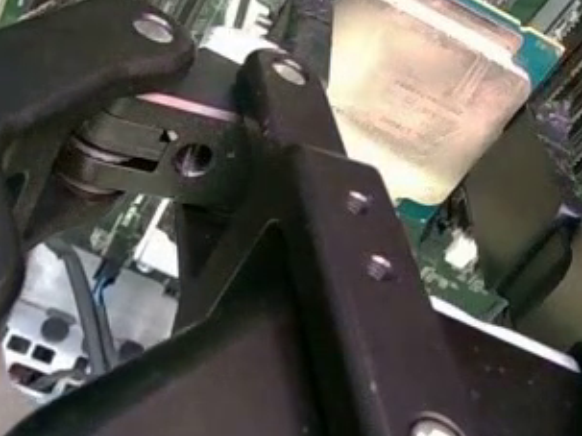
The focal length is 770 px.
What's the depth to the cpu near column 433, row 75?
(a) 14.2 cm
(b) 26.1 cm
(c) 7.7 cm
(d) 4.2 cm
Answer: (a)
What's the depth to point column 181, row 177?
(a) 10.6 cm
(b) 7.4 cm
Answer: (a)
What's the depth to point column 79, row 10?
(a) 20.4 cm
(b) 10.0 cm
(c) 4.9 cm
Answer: (b)
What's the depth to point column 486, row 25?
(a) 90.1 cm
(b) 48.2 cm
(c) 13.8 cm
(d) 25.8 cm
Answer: (c)
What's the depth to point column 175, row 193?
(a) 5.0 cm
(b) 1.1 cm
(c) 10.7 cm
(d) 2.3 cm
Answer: (c)
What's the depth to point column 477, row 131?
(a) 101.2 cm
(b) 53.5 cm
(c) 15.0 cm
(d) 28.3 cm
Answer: (c)
